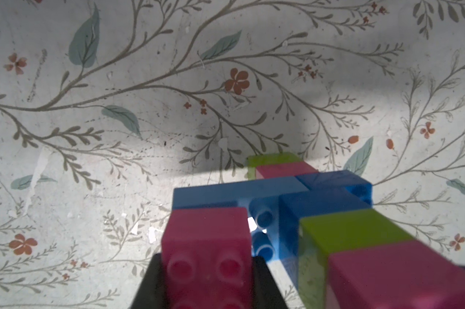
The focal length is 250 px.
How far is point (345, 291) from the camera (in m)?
0.07
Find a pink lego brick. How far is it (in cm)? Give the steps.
Location: (206, 239)
Opposite edges: (163, 265), (251, 264)
Size in pixels = √((251 - 163)² + (265 - 264)²) = 88 px
Real size ≈ 2.9 cm
Depth = focal length × real size / size in pixels = 250 × 2.9 / 88 = 8.2 cm
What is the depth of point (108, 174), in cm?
15.4
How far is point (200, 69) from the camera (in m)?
0.15
